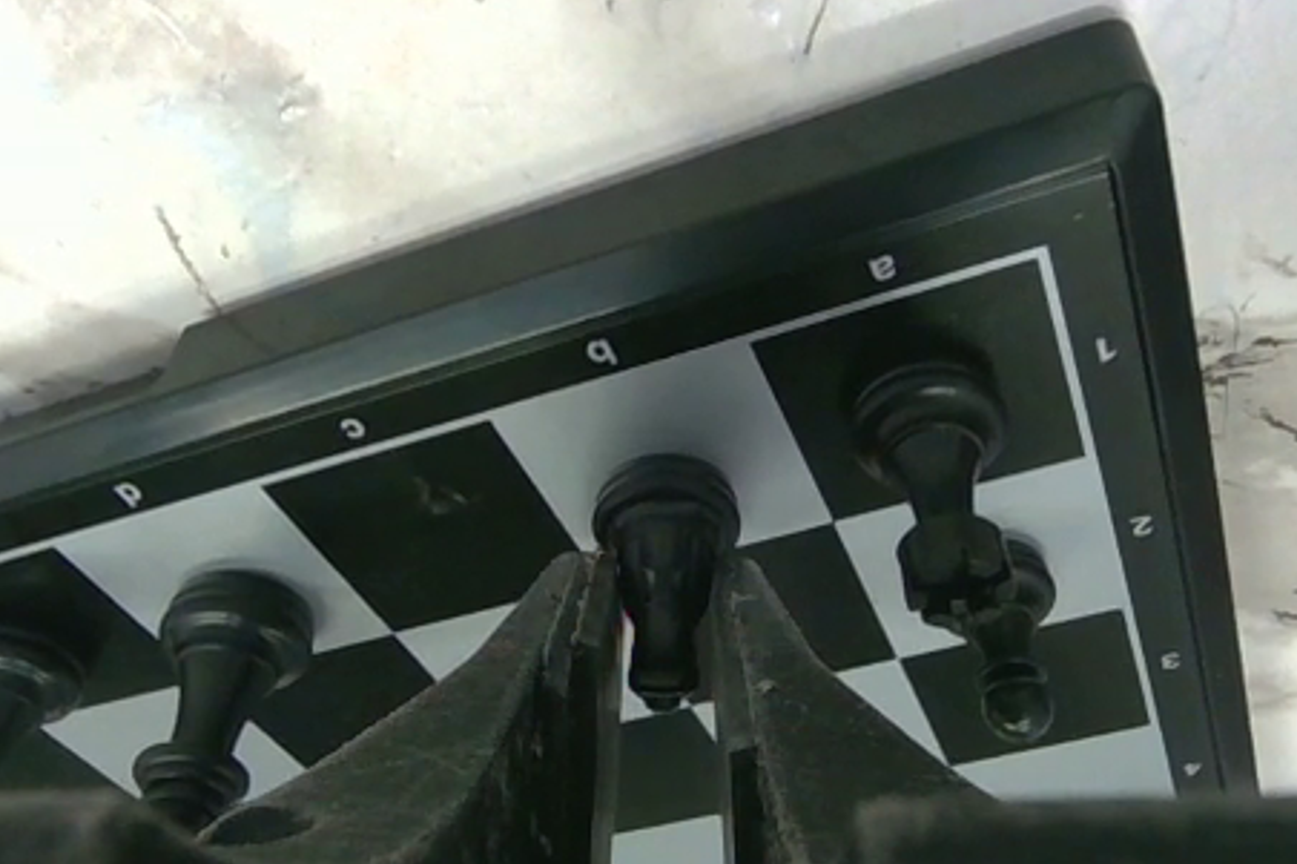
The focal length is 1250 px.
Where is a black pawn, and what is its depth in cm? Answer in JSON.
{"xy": [661, 523], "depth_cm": 14.7}
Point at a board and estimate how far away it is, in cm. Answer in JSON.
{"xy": [400, 495], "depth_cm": 15.3}
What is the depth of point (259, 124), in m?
0.136
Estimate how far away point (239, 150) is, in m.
0.138
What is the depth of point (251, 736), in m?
0.190
